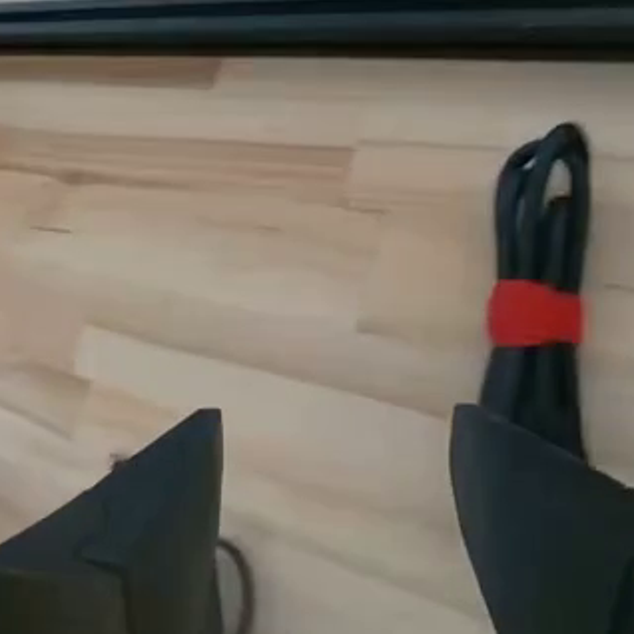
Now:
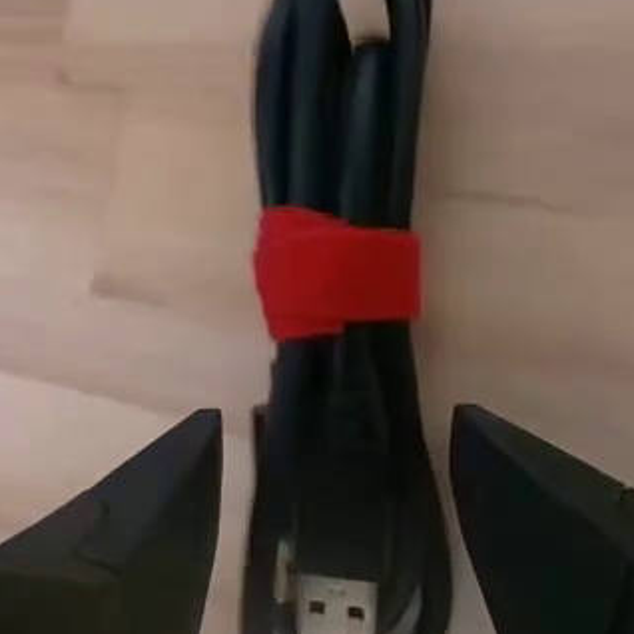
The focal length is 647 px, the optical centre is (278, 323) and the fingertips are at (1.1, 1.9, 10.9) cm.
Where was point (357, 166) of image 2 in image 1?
[552, 261]
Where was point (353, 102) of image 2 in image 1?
[553, 227]
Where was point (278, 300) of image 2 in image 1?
[506, 327]
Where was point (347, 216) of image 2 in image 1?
[549, 286]
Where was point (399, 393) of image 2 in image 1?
[568, 385]
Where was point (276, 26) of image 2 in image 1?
[511, 188]
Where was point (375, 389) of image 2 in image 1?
[559, 379]
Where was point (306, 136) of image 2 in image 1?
[523, 244]
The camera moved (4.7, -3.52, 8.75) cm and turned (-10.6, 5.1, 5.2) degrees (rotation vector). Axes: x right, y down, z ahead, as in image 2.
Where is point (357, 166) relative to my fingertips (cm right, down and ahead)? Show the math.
In image 1: (552, 261)
Lens distortion: small
Without the rotation = (552, 261) rotated by (10.6, -5.1, -5.2) degrees = (483, 118)
Shift in x = 483 − 357 = 126 px
Pixels from centre = 483 − 278 = 205 px
Depth = (focal length × move right − pixels from centre × move ahead) / shift = (647 × 4.7 − 205 × 8.75) / 126 = (3040.9 − 1793.75) / 126 = 1247.15 / 126 = 9.9 cm
Right of the camera = (x − centre x) × depth / focal length = (357 − 278) × 9.9 / 647 = 1.2 cm
Down from the camera = (y − centre y) × depth / focal length = (166 − 323) × 9.9 / 647 = -2.4 cm
Offset = (right, down, depth) − fingertips = (1.2, -2.4, 9.9) − (1.1, 1.9, 10.9) = (0.1, -4.3, -1.0) cm
If I closed now, would that point be between the fingertips? no
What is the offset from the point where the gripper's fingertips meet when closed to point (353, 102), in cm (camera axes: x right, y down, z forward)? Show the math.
In image 1: (553, 227)
Lens distortion: small
Without the rotation = (553, 227) rotated by (10.6, -5.1, -5.2) degrees = (483, 82)
Shift in x = 483 − 353 = 130 px
Pixels from centre = 483 − 278 = 205 px
Depth = (focal length × move right − pixels from centre × move ahead) / shift = (647 × 4.7 − 205 × 8.75) / 130 = (3040.9 − 1793.75) / 130 = 1247.15 / 130 = 9.6 cm
Right of the camera = (x − centre x) × depth / focal length = (353 − 278) × 9.6 / 647 = 1.1 cm
Down from the camera = (y − centre y) × depth / focal length = (102 − 323) × 9.6 / 647 = -3.3 cm
Offset = (right, down, depth) − fingertips = (1.1, -3.3, 9.6) − (1.1, 1.9, 10.9) = (0.0, -5.2, -1.3) cm
If I closed now, would that point be between the fingertips? no
